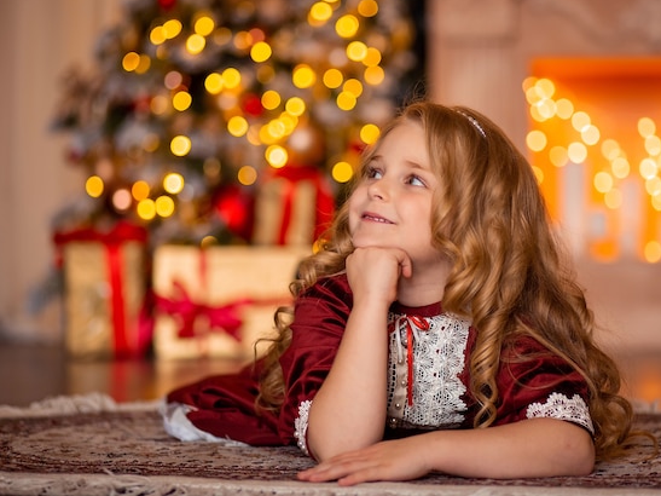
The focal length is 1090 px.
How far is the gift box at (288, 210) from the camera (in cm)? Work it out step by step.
Edges: (255, 205), (334, 206)
Actual size ≈ 26.7 cm
Apparent size = √((334 - 255)² + (206 - 205)²) = 79 px
Distance from the camera = focal length · actual size / apparent size = 1090 · 26.7 / 79 = 368.4 cm
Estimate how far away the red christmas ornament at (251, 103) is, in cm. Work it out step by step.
Edges: (252, 93), (252, 116)
Actual size ≈ 8.0 cm
Apparent size = 116 - 93 = 23 px
Distance from the camera = focal length · actual size / apparent size = 1090 · 8.0 / 23 = 379.1 cm
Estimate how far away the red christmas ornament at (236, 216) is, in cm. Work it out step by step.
Edges: (235, 184), (235, 236)
Actual size ≈ 17.5 cm
Apparent size = 236 - 184 = 52 px
Distance from the camera = focal length · actual size / apparent size = 1090 · 17.5 / 52 = 366.8 cm
